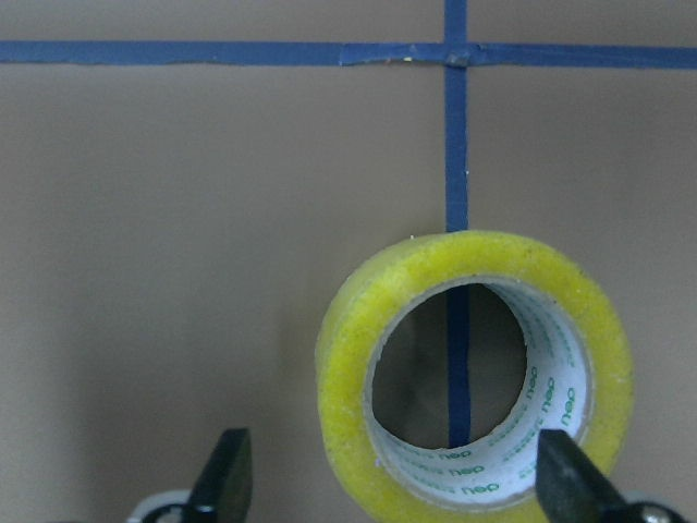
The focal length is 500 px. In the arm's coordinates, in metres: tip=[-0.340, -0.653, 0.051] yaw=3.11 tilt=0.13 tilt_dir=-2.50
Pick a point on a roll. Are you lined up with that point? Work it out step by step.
Roll: at (577, 386)
Spot straight below the gripper: (385, 432)
Gap right in the image ≈ 0.071 m
Gap up in the image ≈ 0.012 m
Image right, in the arm's axes = (cos(yaw), sin(yaw)) = (cos(3.11), sin(3.11)) = (-1.000, 0.032)
Image up, in the arm's axes = (-sin(yaw), cos(yaw)) = (-0.032, -1.000)
Move = gap right × image right + gap up × image up = 0.071 × (-1.000, 0.032) + 0.012 × (-0.032, -1.000) = (-0.071, -0.010) m
Target = tip + move = (-0.340, -0.653) + (-0.071, -0.010) = (-0.411, -0.663) m
Length of the move = √((-0.071)² + (-0.010)²) = 0.072 m
Lined up (within 0.02 m)? 0.072 ≥ 0.02, so no
